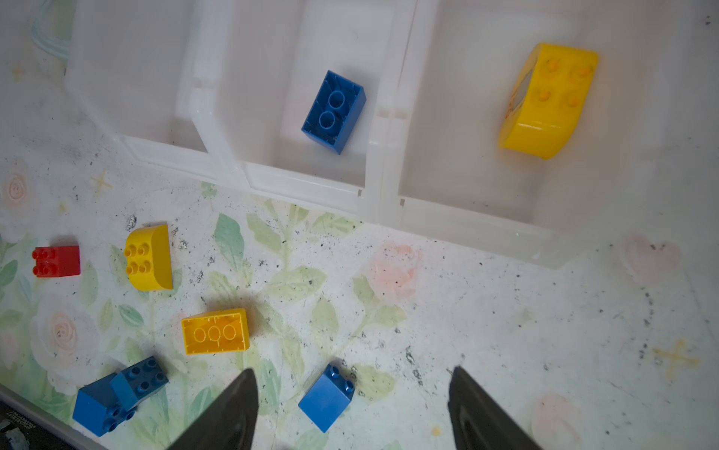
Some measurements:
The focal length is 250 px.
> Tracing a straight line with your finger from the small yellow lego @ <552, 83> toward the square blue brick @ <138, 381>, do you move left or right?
left
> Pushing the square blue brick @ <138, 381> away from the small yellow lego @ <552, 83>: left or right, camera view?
left
